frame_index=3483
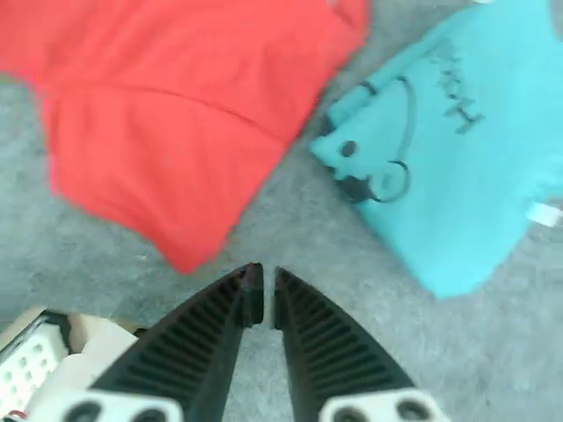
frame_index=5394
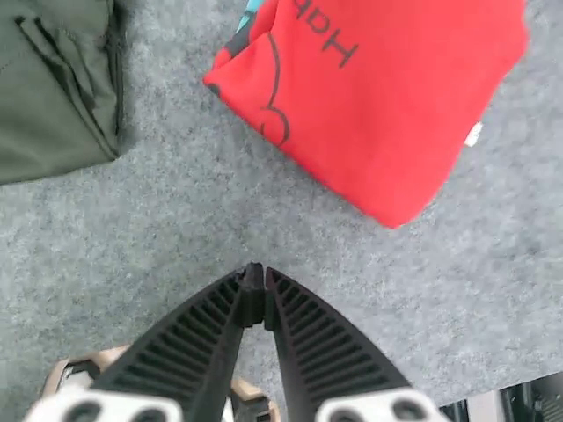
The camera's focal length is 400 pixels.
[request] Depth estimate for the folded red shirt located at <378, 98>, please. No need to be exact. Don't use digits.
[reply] two hundred twenty-seven millimetres
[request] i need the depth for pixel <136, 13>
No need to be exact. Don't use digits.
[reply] two hundred twenty-nine millimetres
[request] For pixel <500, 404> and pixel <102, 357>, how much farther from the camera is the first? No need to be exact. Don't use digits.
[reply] six hundred seventeen millimetres
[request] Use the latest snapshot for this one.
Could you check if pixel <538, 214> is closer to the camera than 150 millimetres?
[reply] no
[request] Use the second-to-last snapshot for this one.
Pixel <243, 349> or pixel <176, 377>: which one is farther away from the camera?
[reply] pixel <243, 349>
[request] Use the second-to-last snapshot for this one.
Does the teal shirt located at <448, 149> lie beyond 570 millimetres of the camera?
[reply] no
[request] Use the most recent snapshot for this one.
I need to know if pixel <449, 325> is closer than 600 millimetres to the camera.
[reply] yes
